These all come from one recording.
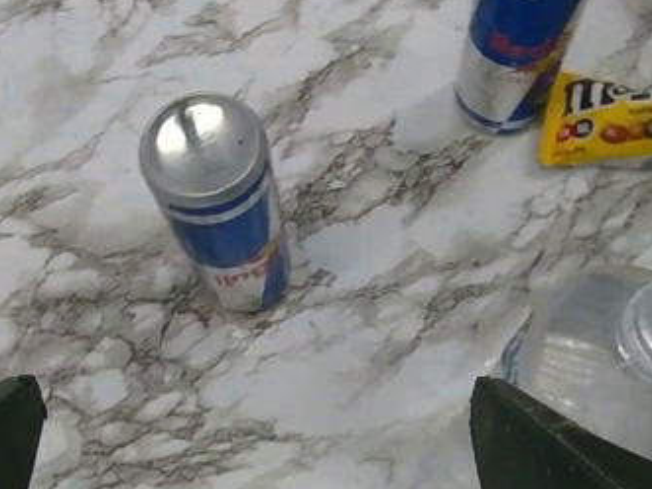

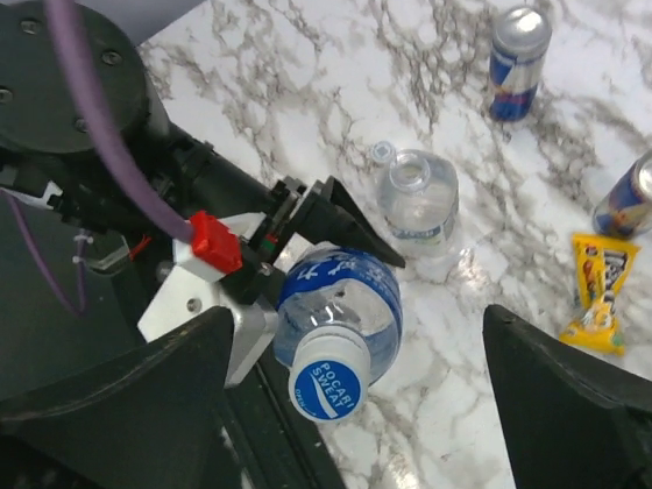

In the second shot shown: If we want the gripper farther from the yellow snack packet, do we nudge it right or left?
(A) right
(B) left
B

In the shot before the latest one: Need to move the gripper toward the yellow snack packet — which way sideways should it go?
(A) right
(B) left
A

